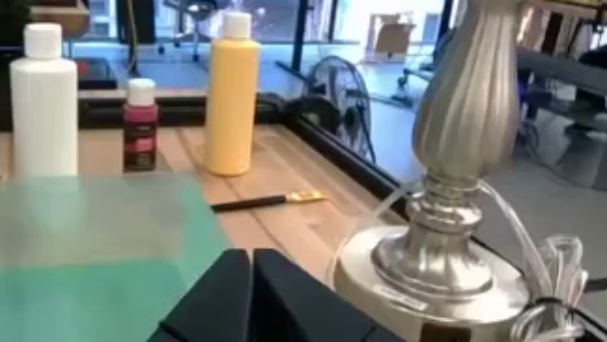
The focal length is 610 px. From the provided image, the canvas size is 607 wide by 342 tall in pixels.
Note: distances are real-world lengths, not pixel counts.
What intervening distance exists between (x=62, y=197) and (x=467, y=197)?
0.897 ft

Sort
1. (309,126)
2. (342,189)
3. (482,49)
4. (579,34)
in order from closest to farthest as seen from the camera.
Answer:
1. (482,49)
2. (342,189)
3. (309,126)
4. (579,34)

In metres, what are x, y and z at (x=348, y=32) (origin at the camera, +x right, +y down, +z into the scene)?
(0.346, -1.133, 5.085)

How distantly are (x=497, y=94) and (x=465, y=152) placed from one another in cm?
3.8

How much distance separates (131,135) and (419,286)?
0.32 meters

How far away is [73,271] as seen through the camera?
16.47 inches

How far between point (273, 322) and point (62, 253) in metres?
0.38

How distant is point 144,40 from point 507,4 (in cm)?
453.8

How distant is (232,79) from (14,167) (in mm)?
241

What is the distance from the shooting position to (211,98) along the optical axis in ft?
2.01

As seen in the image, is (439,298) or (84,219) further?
(84,219)

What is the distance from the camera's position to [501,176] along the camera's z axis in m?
3.38

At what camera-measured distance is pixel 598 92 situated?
3.43 meters

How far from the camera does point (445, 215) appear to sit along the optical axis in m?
0.40

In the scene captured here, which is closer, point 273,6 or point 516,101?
point 516,101

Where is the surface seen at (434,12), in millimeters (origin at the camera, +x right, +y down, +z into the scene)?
(1052, -1311, 5226)

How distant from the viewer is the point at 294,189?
0.62 meters

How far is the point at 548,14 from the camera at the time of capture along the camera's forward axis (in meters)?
3.75

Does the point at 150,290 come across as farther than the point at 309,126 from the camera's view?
No

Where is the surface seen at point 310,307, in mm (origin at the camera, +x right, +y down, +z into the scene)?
(1, 18, 81)

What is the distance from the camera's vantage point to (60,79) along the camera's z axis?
1.401ft

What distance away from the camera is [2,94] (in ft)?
2.17

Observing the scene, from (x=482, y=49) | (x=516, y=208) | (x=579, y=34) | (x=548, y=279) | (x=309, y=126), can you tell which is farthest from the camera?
(x=579, y=34)
